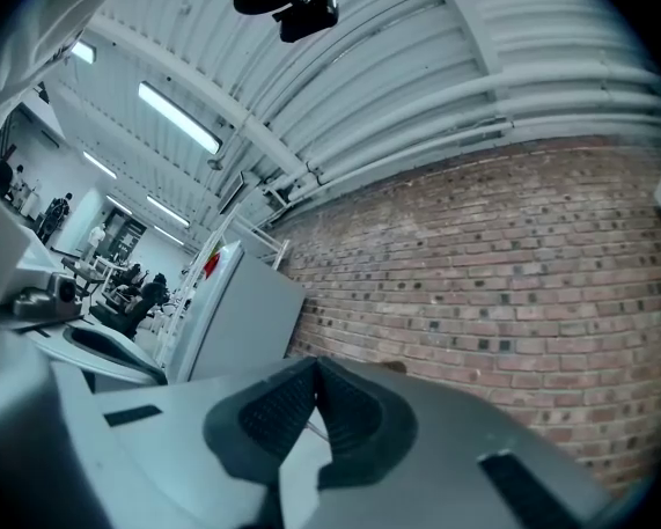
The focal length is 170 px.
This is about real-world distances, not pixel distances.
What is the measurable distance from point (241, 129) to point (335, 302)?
1768 mm

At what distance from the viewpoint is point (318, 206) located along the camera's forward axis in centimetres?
178.7

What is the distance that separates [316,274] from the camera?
1.247 meters

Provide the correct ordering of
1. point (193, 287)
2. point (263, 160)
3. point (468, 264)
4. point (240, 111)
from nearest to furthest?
point (468, 264)
point (193, 287)
point (240, 111)
point (263, 160)

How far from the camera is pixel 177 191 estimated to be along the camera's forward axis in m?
2.571

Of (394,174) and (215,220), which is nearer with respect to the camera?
(394,174)

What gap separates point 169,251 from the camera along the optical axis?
11.937ft

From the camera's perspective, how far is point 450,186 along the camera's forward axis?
87.8 centimetres

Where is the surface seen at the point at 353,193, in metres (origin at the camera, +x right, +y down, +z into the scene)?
(0.208, -0.622, 1.481)

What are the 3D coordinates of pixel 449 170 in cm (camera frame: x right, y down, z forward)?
(76.8, -59.8, 93.3)

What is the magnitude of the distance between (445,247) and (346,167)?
3.173 feet

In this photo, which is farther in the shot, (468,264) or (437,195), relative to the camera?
(437,195)

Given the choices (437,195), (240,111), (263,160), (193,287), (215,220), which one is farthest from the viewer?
(215,220)

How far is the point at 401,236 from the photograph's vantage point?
946mm

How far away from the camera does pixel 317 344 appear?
0.933m

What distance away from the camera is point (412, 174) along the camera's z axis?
1133 mm

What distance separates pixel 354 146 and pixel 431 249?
98.0cm

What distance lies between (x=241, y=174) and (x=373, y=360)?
2.293 metres

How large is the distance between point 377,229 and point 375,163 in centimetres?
53.4

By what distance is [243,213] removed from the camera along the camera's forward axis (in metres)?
2.348

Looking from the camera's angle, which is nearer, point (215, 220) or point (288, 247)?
point (288, 247)

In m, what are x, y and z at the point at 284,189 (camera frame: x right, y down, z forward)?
(-0.479, -0.794, 1.716)

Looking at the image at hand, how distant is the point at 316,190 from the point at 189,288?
1337 mm
